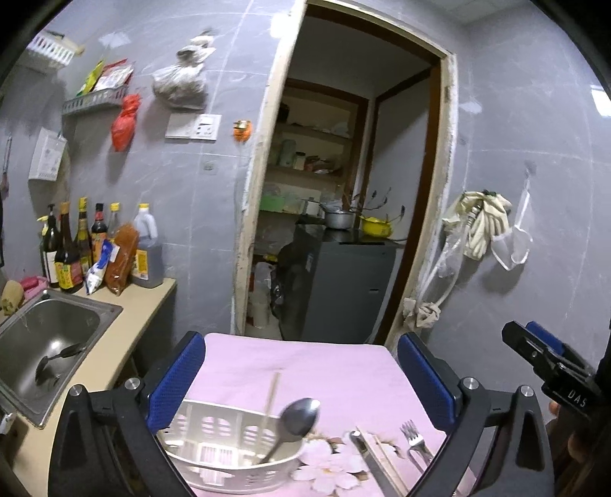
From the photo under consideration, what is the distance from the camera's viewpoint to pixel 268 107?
0.611 m

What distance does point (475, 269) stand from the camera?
2.397ft

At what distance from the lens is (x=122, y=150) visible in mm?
537

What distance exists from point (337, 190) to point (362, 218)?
751 millimetres

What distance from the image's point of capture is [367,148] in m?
1.790

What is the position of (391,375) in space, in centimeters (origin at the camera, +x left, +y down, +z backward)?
(-20.9, 25.5, -48.2)

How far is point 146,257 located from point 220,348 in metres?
0.364

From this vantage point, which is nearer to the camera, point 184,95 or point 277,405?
point 277,405

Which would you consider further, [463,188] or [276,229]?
[276,229]

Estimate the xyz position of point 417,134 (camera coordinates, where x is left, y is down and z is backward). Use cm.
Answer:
(-70.2, -79.6, -113.6)

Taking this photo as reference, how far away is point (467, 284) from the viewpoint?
2.509 feet

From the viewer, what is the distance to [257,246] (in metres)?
1.974

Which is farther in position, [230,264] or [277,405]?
[230,264]

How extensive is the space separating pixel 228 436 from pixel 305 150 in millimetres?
2090

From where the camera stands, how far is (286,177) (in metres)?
1.958

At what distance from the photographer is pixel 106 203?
578 mm

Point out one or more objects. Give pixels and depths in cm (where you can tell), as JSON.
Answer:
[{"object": "fork", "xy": [414, 440], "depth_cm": 30.0}, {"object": "steel sink", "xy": [96, 306]}, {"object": "white slotted utensil basket", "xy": [229, 463], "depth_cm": 21.7}, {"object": "pink tablecloth", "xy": [306, 363], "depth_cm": 47.7}, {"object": "grey cabinet", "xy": [344, 283], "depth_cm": 126.8}, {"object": "thin chopstick", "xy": [272, 397], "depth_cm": 37.0}]

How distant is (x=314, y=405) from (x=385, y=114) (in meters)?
1.998
